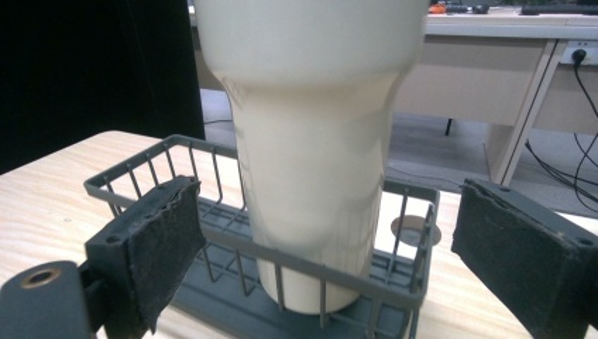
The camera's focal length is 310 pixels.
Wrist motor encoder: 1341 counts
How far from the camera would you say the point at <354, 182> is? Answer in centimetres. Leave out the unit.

14

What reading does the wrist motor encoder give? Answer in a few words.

1341 counts

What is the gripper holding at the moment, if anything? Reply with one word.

Nothing

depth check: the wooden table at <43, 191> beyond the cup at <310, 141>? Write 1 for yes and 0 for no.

1

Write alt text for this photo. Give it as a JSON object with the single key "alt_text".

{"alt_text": "A cream-coloured cup standing in a dark grey basket on a table, with two dark gripper fingers on either side."}

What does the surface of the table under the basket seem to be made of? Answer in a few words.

Light-coloured wood

